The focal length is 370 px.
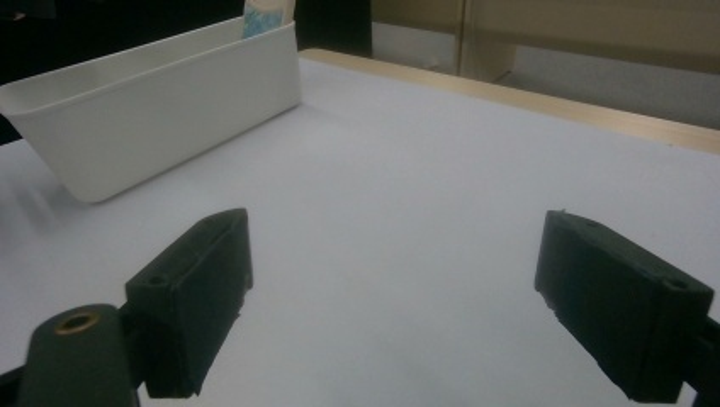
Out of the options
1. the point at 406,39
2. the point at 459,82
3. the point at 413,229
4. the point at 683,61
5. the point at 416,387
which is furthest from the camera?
the point at 406,39

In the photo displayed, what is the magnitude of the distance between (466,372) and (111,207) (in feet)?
1.049

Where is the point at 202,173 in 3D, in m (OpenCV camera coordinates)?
(-0.152, -0.029, 0.357)

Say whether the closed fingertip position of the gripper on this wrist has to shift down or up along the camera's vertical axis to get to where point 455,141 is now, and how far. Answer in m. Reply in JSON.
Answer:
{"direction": "up", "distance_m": 0.068}

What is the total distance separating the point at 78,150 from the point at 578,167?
42.0 cm

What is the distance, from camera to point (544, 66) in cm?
225.3

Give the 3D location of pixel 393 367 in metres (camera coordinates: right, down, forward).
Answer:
(0.018, 0.087, 0.196)

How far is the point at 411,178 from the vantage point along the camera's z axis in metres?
0.324

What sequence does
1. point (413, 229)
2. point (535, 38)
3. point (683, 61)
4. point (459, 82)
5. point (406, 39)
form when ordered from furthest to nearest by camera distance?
point (406, 39) → point (535, 38) → point (683, 61) → point (459, 82) → point (413, 229)

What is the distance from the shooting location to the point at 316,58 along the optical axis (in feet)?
2.132

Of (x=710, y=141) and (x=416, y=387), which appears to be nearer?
(x=416, y=387)

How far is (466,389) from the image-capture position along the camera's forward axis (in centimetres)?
18.4

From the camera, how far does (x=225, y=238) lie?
8.0cm

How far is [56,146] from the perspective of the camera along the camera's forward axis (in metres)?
0.292

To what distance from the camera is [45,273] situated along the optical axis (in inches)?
10.62

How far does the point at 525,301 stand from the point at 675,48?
155.0 cm

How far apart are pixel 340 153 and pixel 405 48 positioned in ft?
8.306

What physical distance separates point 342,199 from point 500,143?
0.167 metres

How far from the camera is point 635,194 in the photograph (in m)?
0.284

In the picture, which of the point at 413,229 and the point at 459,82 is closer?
the point at 413,229

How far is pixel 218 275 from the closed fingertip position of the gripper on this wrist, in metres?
0.053

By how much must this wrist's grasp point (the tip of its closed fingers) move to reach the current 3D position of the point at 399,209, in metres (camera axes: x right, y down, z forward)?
(0.023, -0.002, 0.182)

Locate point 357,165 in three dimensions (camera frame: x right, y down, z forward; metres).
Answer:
(-0.002, -0.036, 0.348)

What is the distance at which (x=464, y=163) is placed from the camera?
336 mm

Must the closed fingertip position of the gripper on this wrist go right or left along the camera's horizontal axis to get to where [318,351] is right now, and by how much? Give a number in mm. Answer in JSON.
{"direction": "left", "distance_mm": 32}

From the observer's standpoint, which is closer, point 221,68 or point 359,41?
point 221,68
